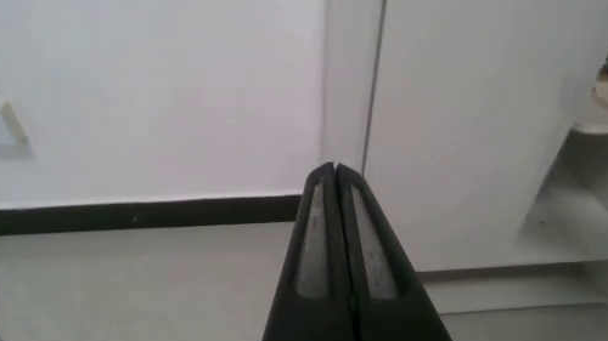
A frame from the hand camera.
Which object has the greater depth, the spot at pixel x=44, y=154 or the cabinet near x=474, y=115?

the spot at pixel x=44, y=154

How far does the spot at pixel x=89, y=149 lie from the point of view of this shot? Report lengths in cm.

78.6 centimeters

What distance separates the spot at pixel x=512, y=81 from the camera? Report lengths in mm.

475 millimeters

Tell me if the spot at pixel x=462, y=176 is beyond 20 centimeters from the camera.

yes

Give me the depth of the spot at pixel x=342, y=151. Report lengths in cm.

60.2 centimeters

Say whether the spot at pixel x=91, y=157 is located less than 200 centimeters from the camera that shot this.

yes

